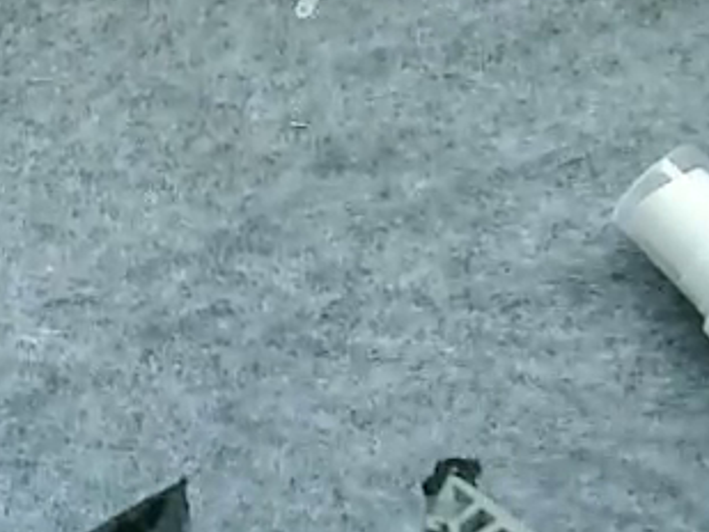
**If I'm looking through this camera, how far away is point x=301, y=152?
(A) 8.1 inches
(B) 31.8 inches
(C) 4.1 inches
(D) 16.0 inches**
(A)

**Can you estimate how far point x=600, y=494 is from point x=673, y=138?
(A) 1.4 inches
(B) 2.6 inches
(C) 5.1 inches**
(B)

**Of the two, point x=595, y=90 and point x=535, y=510, which one is farther back?
(A) point x=595, y=90
(B) point x=535, y=510**
(A)

**Give me the range from the camera to point x=600, y=494.
(A) 4.3 inches
(B) 6.9 inches**
(B)

**What depth does the camera see point x=673, y=138 at?
(A) 12.7 inches
(B) 7.9 inches
(C) 4.9 inches
(D) 3.0 inches**
(B)

**how far away is point x=698, y=196 from the camera in this shot
(A) 7.0 inches
(B) 3.8 inches
(C) 12.9 inches**
(A)

**What depth does the camera see point x=661, y=276 at?
(A) 4.2 inches
(B) 2.4 inches
(C) 7.5 inches**
(C)

